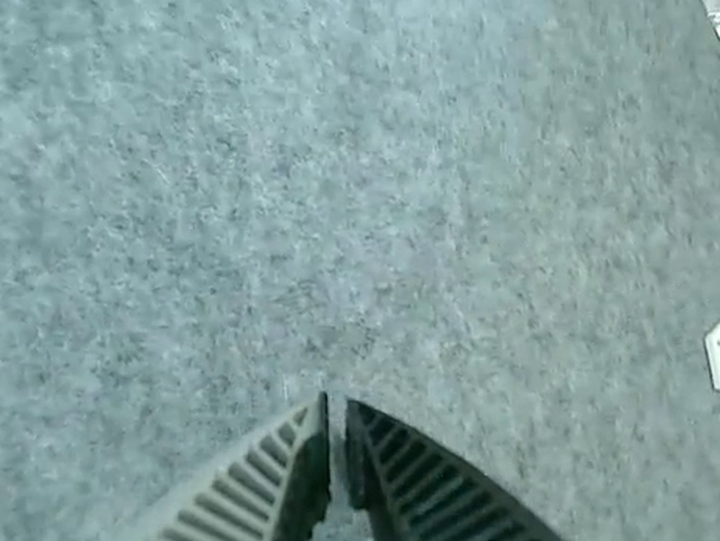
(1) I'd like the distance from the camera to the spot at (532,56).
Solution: Estimated at 236 millimetres.
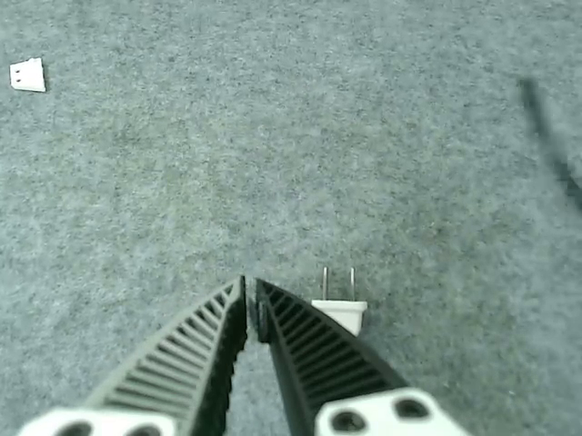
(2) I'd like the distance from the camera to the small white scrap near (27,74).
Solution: Estimated at 235 millimetres.
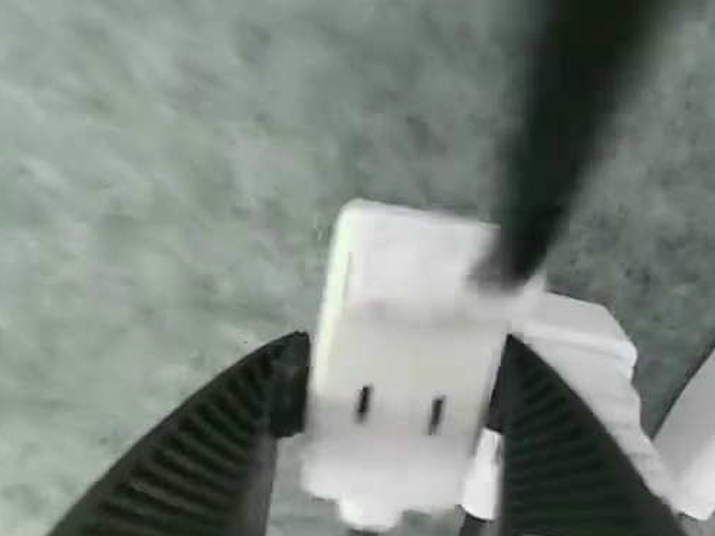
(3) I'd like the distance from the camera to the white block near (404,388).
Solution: Estimated at 111 millimetres.
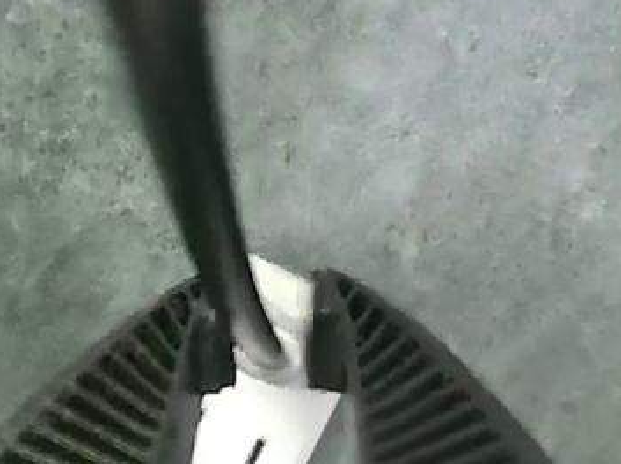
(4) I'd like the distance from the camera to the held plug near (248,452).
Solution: Estimated at 150 millimetres.
